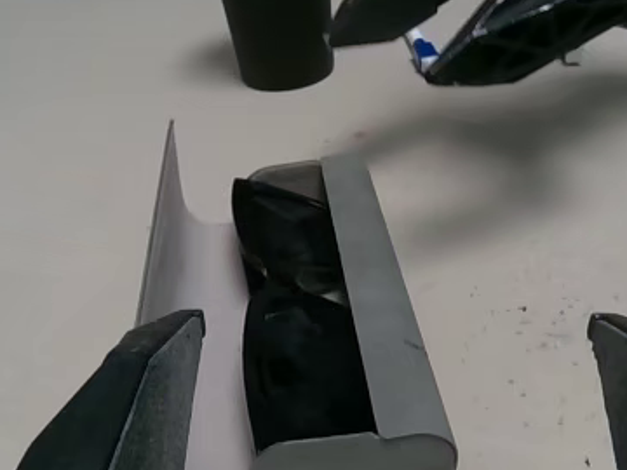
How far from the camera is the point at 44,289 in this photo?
282 millimetres

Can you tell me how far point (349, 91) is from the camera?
0.399 metres

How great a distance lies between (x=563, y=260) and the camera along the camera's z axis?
0.828ft

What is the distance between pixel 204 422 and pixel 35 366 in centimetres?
7.4

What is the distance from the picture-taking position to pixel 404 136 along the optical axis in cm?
34.7

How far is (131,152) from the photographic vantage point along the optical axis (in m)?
0.374

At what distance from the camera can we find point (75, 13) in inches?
23.82

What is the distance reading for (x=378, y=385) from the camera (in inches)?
7.17

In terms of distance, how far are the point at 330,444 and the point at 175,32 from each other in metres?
0.426

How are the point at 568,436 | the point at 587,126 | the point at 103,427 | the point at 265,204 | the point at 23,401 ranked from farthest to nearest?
the point at 587,126 → the point at 265,204 → the point at 23,401 → the point at 568,436 → the point at 103,427

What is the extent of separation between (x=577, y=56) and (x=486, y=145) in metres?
0.114

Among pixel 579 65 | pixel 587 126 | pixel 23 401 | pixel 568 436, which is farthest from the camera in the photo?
pixel 579 65

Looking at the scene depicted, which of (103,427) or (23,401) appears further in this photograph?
(23,401)

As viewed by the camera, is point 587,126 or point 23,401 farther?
point 587,126

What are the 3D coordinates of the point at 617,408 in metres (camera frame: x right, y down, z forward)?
(0.048, 0.027, 0.104)

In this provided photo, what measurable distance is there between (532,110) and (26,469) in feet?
1.062

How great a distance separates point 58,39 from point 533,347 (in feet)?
1.541

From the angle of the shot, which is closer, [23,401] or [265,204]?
[23,401]

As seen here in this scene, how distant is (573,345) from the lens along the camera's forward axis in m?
0.217

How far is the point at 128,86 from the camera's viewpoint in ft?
1.477

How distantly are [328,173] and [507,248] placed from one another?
76 millimetres

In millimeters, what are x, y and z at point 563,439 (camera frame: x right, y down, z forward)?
(71, 58, 189)

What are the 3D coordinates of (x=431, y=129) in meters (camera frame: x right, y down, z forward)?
(0.060, -0.054, 0.350)
